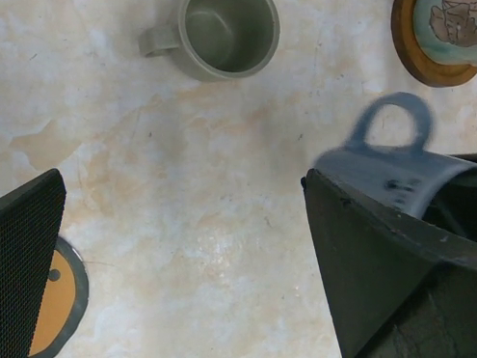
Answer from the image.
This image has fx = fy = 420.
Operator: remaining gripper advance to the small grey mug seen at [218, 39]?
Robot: Approx. 15.9 cm
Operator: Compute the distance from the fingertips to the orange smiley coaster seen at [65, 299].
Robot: Approx. 16.7 cm
